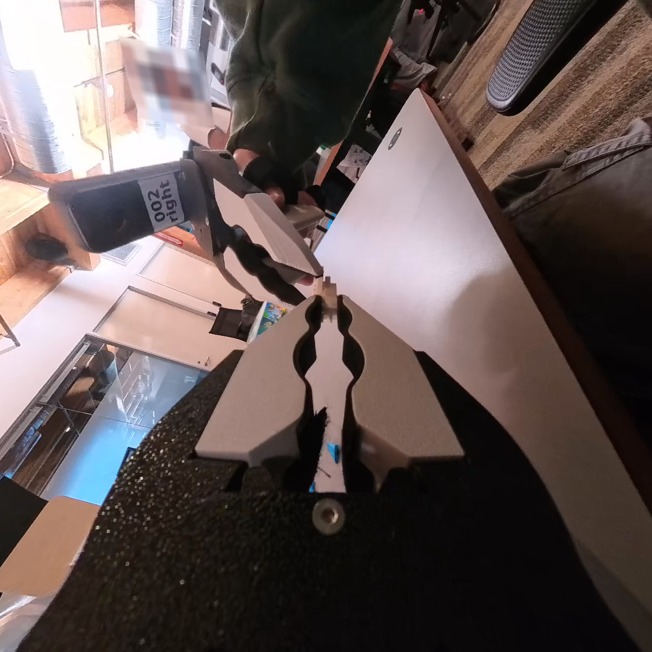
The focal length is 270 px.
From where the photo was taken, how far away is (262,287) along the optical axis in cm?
18.4

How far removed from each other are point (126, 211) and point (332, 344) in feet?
0.826

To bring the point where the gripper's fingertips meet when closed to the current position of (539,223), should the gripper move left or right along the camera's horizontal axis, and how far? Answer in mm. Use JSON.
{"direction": "right", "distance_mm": 190}

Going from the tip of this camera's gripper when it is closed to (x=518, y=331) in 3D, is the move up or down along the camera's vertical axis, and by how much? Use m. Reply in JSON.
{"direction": "down", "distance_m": 0.018}

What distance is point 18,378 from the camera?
10.126 ft

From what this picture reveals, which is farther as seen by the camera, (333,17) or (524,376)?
(333,17)

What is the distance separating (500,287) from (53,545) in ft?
6.192

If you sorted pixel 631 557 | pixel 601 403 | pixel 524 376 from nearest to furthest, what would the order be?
pixel 631 557 < pixel 601 403 < pixel 524 376

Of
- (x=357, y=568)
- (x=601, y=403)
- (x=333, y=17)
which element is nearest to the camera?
(x=357, y=568)

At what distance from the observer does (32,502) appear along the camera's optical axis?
1206 mm

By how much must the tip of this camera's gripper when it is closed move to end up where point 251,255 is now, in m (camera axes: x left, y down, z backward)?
(0.056, -0.038, -0.053)

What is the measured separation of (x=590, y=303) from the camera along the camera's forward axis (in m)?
0.194

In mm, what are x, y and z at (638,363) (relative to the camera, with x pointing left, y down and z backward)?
(-188, 22, -165)

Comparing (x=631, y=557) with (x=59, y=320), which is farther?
(x=59, y=320)

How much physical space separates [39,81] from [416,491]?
10.787ft

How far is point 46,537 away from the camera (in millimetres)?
1174

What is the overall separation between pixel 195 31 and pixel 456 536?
6097 millimetres

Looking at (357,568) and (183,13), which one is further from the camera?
(183,13)

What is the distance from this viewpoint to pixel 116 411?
340.3 cm

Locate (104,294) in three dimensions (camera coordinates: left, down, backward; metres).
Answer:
(3.256, -0.462, -4.019)

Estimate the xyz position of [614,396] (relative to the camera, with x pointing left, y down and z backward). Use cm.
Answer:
(-11.3, 2.8, -10.7)

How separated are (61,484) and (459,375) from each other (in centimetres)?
424.4

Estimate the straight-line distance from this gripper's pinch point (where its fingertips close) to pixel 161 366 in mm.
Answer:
4492

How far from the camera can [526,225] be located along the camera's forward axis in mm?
254

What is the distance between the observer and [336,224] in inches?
24.40

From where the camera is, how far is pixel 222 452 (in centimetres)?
6.4

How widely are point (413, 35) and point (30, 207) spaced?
4256 mm
